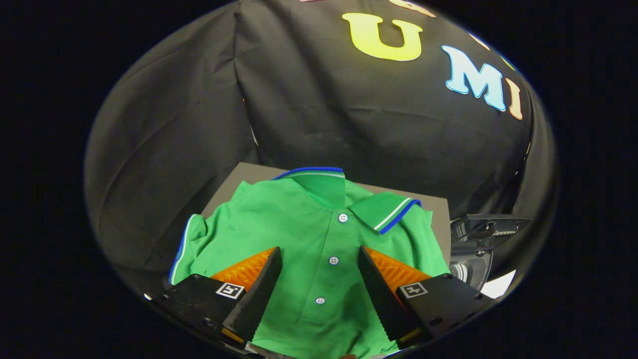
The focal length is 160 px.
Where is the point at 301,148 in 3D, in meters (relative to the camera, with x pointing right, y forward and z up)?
(-0.116, 0.821, 0.225)

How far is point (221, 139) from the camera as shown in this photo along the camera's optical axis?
584 millimetres

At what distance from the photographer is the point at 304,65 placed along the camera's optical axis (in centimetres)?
47.2

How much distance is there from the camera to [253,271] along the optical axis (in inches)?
3.74

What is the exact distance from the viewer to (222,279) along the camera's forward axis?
7.5cm

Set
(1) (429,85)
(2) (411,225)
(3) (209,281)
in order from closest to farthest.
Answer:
(3) (209,281) → (2) (411,225) → (1) (429,85)

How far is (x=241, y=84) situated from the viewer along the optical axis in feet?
1.67

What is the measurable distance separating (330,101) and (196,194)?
0.76 meters

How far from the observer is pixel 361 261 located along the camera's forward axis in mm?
131

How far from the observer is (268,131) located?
0.74 meters

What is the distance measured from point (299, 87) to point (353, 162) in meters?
0.50

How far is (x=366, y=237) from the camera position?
0.15 m

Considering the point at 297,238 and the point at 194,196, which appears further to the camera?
the point at 194,196

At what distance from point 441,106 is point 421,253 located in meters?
0.70

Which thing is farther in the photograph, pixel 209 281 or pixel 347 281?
pixel 347 281

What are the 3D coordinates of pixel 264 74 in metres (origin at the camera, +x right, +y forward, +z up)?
(-0.249, 0.493, 0.541)

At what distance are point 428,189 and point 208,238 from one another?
3.333 feet

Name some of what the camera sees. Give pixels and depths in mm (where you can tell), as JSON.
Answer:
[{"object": "washing machine", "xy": [473, 250]}, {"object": "grey board", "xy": [239, 174], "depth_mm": 288}, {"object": "green polo shirt", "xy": [298, 234], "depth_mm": 162}, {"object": "black cloth wall", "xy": [324, 114], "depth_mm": 666}]
